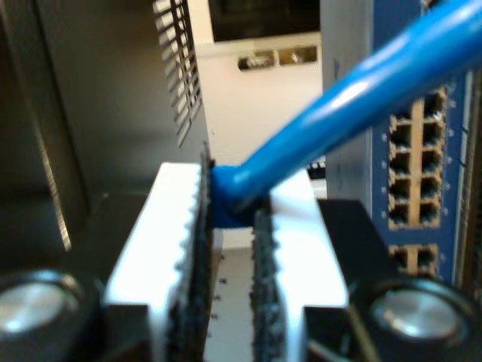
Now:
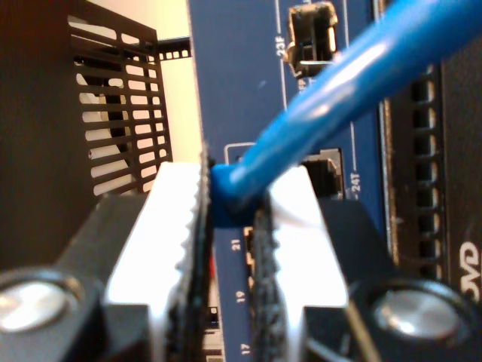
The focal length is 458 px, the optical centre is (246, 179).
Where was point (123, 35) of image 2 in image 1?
out of view
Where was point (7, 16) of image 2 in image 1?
out of view
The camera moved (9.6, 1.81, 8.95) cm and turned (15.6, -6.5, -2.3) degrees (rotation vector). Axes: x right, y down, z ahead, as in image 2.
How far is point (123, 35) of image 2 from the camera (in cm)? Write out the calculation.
In image 1: out of view, so can't triangulate
Estimated depth ~ 44.8 cm
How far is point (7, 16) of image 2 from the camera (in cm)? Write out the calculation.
In image 1: out of view, so can't triangulate
Estimated depth ~ 28.3 cm
